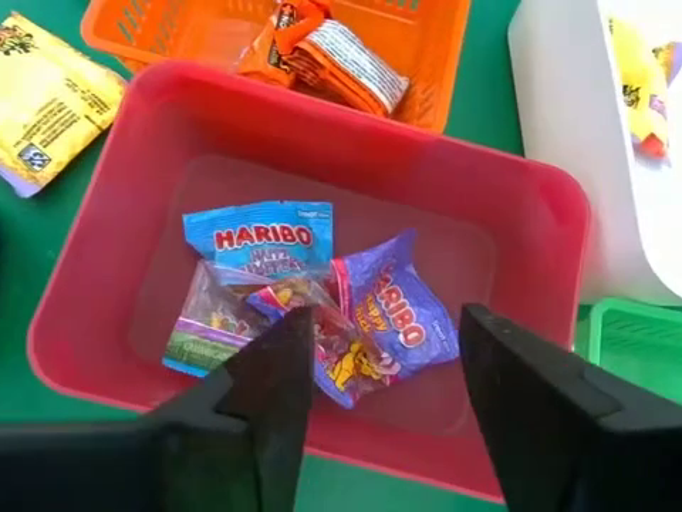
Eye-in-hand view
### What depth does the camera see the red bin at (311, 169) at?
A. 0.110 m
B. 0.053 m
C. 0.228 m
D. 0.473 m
C

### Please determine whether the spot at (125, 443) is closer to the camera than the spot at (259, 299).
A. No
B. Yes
B

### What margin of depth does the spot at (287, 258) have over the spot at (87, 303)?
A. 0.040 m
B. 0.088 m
A

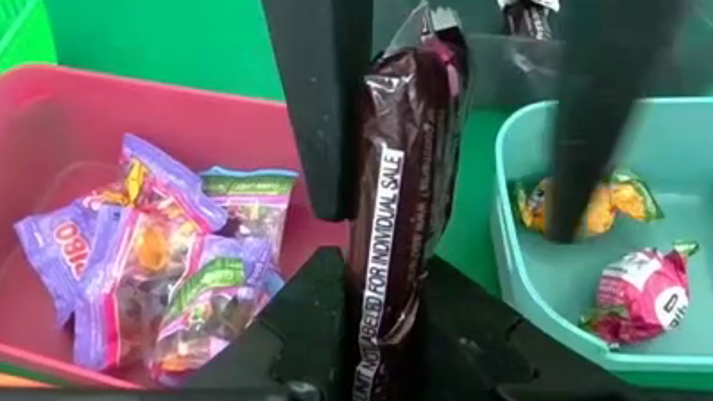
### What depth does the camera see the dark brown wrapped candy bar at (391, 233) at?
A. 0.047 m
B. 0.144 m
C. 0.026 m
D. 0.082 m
D

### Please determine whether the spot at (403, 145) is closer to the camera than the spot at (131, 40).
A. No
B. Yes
B

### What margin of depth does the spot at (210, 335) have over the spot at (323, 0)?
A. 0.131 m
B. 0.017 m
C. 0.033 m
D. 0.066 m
A

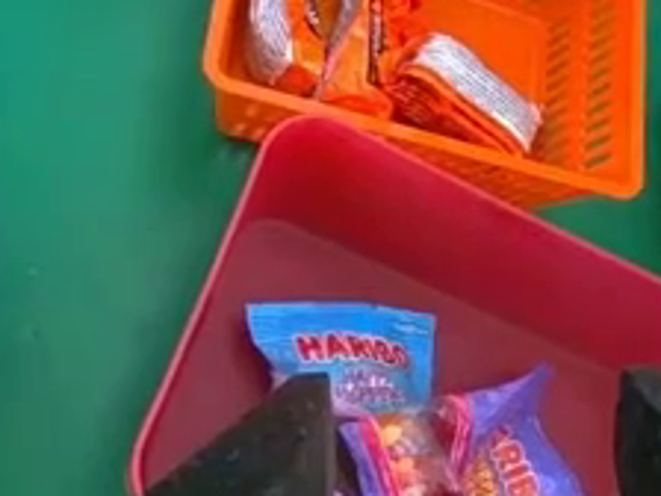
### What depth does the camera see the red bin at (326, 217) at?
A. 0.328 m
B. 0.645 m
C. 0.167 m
A

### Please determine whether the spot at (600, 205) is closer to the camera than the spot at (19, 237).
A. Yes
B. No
B

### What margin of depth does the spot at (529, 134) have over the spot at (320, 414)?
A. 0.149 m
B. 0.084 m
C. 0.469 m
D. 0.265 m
D

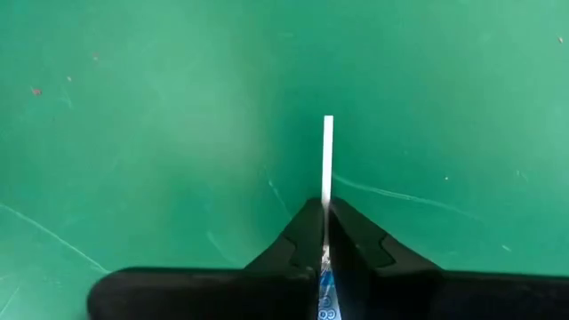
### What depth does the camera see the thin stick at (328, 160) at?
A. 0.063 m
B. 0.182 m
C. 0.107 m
C

